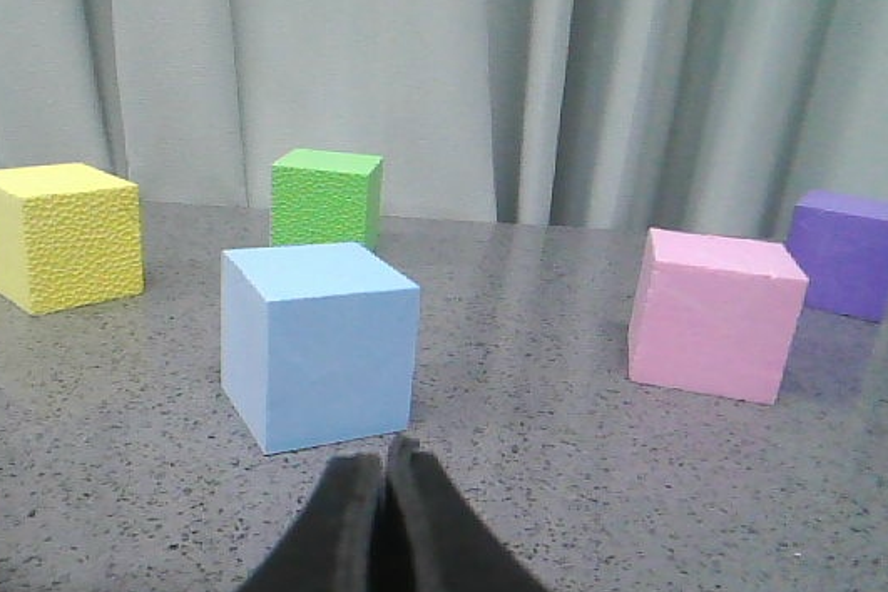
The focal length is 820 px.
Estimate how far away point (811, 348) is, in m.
0.44
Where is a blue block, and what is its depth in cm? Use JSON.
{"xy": [320, 343], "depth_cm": 29.3}
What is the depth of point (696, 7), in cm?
62.1
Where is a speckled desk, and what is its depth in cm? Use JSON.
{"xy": [549, 489], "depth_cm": 29.3}
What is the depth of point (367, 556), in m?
0.09
